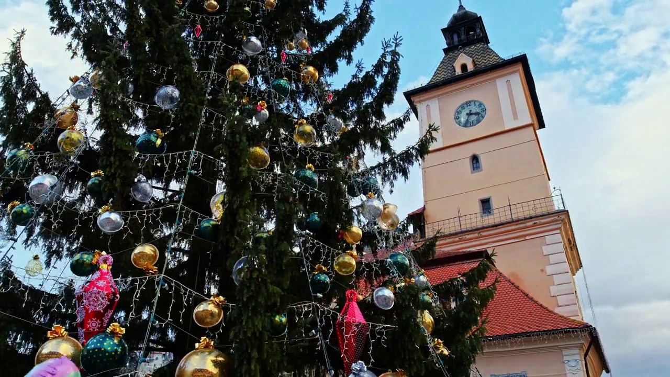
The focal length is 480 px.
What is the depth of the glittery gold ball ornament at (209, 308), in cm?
378.5
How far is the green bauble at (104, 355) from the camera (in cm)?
325.2
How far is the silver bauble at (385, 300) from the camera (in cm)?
453.1
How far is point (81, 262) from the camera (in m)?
4.094
